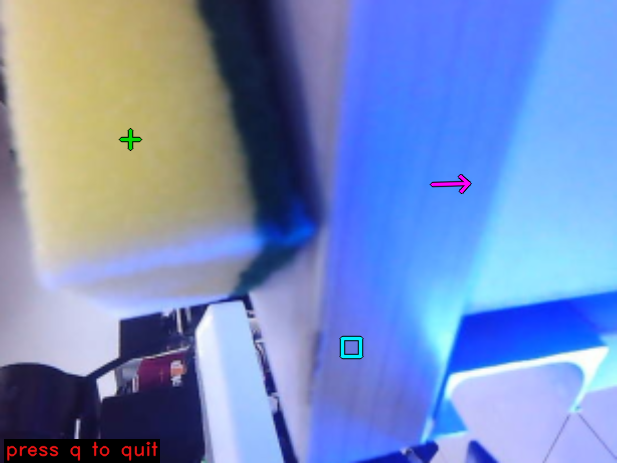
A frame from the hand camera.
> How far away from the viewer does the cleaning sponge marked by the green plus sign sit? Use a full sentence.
Along the camera's viewing axis, the cleaning sponge marked by the green plus sign is 6.1 cm out.
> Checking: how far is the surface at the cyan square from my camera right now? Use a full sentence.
The range from the camera to the surface at the cyan square is 7.8 cm.
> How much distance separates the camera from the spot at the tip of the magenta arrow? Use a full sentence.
The range from the camera to the spot at the tip of the magenta arrow is 6.7 cm.
